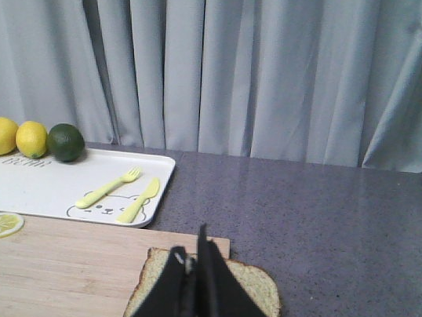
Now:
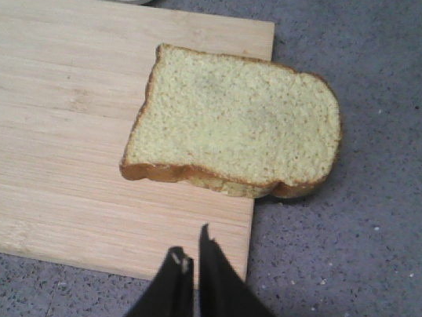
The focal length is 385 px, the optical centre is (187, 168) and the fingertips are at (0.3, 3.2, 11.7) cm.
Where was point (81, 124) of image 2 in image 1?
[90, 301]
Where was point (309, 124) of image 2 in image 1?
[257, 297]
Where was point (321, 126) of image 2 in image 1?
[266, 299]
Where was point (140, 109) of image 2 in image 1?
[135, 287]
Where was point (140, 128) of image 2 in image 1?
[136, 298]
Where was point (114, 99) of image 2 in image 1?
[115, 285]
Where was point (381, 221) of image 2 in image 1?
out of view
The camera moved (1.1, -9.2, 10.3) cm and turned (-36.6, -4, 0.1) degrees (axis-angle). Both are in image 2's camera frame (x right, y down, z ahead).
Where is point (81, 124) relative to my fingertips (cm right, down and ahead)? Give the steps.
Same point in image 1: (90, 301)
Lens distortion: small
Without the rotation = (90, 301) rotated by (36.6, 4, -0.1) degrees = (120, 46)
Parallax in y = 46 - 124 = -78 px
Pixels from centre = 46 - 168 = -122 px
Depth = (focal length * move down - pixels from centre * move ahead) / parallax = (385 * (-9.2) - (-122) * 10.3) / (-78) = (-3542 - (-1256.6)) / (-78) = -2285.4 / (-78) = 29.3 cm
Right of the camera = (x - centre x) * depth / focal length = (81 - 187) * 29.3 / 385 = -8.1 cm
Down from the camera = (y - centre y) * depth / focal length = (124 - 168) * 29.3 / 385 = -3.3 cm
Offset = (right, down, depth) - fingertips = (-8.1, -3.3, 29.3) - (0.3, 3.2, 11.7) = (-8.4, -6.5, 17.6) cm
Between the fingers? no
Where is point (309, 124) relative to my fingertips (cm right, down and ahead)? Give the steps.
Same point in image 1: (257, 297)
Lens distortion: small
Without the rotation = (257, 297) rotated by (36.6, 4, -0.1) degrees = (286, 42)
Parallax in y = 42 - 124 = -82 px
Pixels from centre = 42 - 168 = -126 px
Depth = (focal length * move down - pixels from centre * move ahead) / parallax = (385 * (-9.2) - (-126) * 10.3) / (-82) = (-3542 - (-1297.8)) / (-82) = -2244.2 / (-82) = 27.4 cm
Right of the camera = (x - centre x) * depth / focal length = (309 - 187) * 27.4 / 385 = 8.7 cm
Down from the camera = (y - centre y) * depth / focal length = (124 - 168) * 27.4 / 385 = -3.1 cm
Offset = (right, down, depth) - fingertips = (8.7, -3.1, 27.4) - (0.3, 3.2, 11.7) = (8.4, -6.3, 15.7) cm
Between the fingers? no
